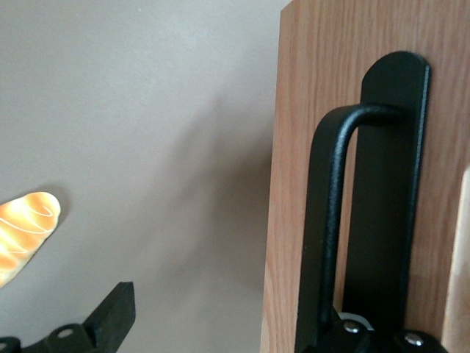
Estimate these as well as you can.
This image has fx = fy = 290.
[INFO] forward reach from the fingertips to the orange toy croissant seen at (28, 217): 10 cm.
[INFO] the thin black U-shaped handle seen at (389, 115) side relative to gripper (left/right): Right.
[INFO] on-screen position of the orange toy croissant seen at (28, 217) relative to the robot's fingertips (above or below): Above.
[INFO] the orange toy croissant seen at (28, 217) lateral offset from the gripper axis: Left by 18 cm.
